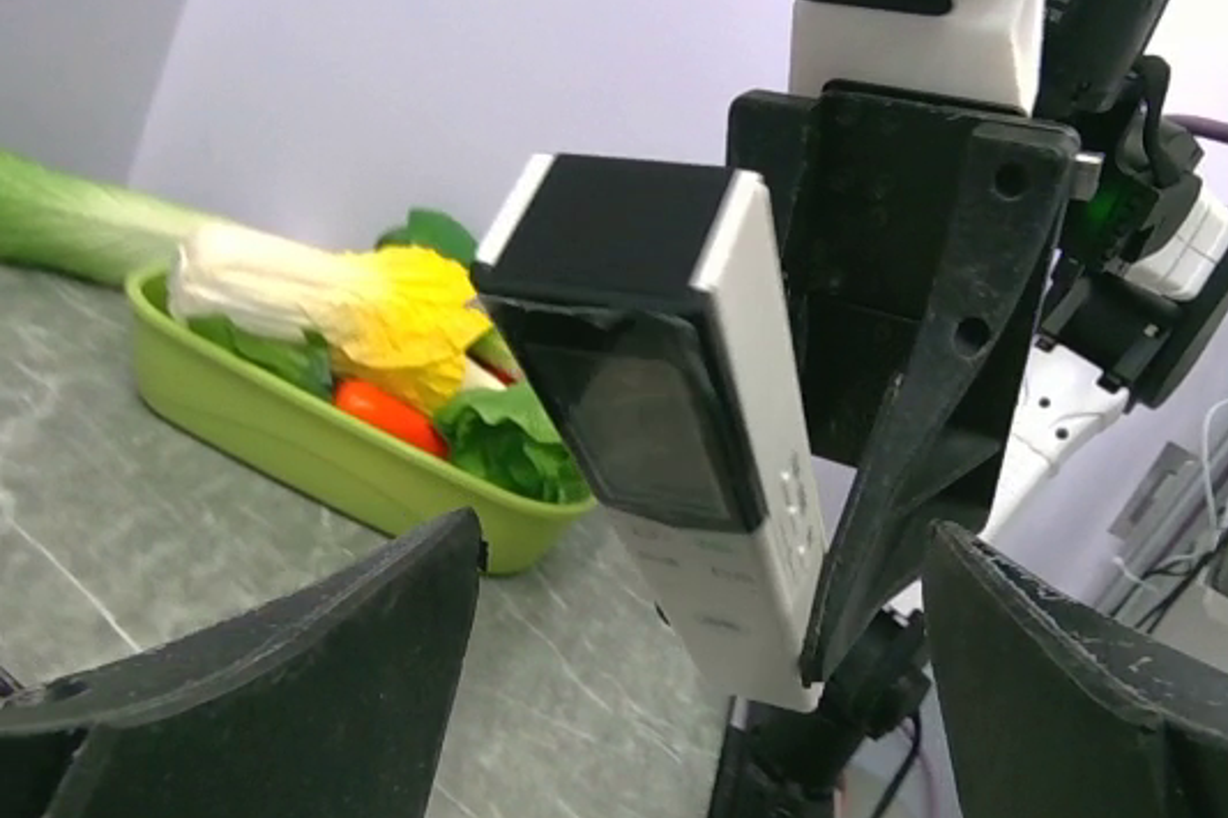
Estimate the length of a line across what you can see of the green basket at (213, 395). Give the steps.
Actual span: about 30.4 cm
Opposite edges: (135, 330), (545, 550)
Span in the image = sqrt((545 - 135)^2 + (550 - 330)^2) = 465 px
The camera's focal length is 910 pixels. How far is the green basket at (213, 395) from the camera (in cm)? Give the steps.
Distance = focal length * actual span / span in the image = 910 * 30.4 / 465 = 59.5 cm
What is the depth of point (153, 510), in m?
0.532
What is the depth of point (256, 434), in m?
0.598
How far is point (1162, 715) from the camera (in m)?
0.072
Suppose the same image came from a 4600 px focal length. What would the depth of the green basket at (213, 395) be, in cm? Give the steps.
Distance = focal length * actual span / span in the image = 4600 * 30.4 / 465 = 300.7 cm
